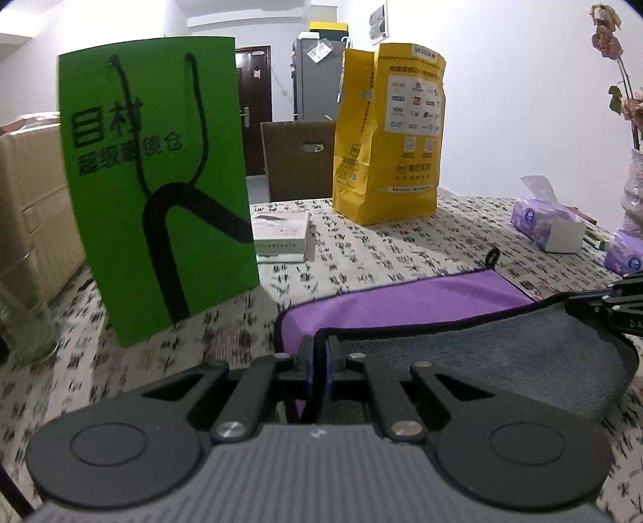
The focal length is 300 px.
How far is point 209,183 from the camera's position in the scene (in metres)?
0.257

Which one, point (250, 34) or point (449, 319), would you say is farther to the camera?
point (250, 34)

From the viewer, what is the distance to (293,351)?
0.777 feet

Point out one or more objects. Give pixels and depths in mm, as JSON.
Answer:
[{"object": "green paper bag", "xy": [156, 225], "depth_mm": 234}, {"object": "yellow bag", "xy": [389, 136], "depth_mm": 423}, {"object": "white box", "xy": [281, 237], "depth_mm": 400}]

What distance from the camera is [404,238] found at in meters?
0.453

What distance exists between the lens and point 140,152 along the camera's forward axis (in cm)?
20.1

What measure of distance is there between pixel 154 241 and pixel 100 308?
0.473 ft

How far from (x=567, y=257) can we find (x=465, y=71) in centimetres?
110.4

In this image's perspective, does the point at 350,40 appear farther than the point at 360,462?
Yes

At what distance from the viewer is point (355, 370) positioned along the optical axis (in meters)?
0.098

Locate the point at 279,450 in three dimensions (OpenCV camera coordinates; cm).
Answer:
(-0.8, 3.7, 5.2)

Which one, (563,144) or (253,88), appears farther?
(253,88)

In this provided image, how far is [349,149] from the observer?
497mm

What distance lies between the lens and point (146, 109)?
19.0cm

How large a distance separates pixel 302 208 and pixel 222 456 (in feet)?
1.861

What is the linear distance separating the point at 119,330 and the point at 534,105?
1.219 metres

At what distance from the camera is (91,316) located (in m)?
0.272

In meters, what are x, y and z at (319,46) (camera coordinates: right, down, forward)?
(0.005, -2.221, 2.422)
